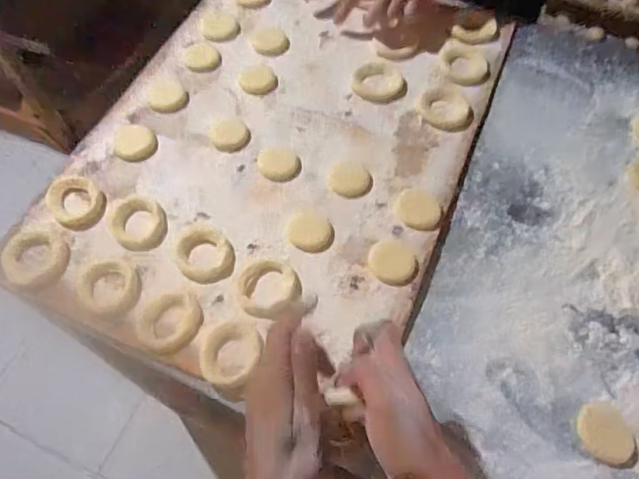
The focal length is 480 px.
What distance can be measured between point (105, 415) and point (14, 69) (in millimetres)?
1071

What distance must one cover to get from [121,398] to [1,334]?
0.432 metres

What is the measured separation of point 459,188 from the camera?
0.551 meters

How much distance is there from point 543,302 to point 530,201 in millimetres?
121

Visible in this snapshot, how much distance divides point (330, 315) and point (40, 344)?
1323 mm

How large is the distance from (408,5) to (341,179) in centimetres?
25.2

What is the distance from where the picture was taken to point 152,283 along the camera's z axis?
0.484 m

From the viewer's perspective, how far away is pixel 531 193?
0.552 m

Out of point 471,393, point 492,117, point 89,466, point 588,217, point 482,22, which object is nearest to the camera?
point 471,393

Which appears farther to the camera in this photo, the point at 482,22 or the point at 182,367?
the point at 482,22

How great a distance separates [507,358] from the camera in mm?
463

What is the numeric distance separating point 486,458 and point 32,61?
1.698m

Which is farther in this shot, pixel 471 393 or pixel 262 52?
pixel 262 52

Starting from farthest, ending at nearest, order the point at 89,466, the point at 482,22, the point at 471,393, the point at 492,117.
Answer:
1. the point at 89,466
2. the point at 482,22
3. the point at 492,117
4. the point at 471,393

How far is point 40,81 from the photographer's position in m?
1.554

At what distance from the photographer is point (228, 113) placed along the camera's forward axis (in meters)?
0.592

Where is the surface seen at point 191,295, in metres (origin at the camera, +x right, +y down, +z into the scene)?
(-0.127, 0.056, 0.476)

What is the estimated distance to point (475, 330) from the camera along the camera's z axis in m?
0.474

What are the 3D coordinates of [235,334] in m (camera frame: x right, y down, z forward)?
(-0.081, 0.092, 0.465)

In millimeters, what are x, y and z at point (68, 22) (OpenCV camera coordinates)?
(-832, -719, 1567)

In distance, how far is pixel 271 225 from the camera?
20.45 inches

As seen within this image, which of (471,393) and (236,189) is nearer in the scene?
(471,393)

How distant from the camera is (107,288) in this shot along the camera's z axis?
47.7cm
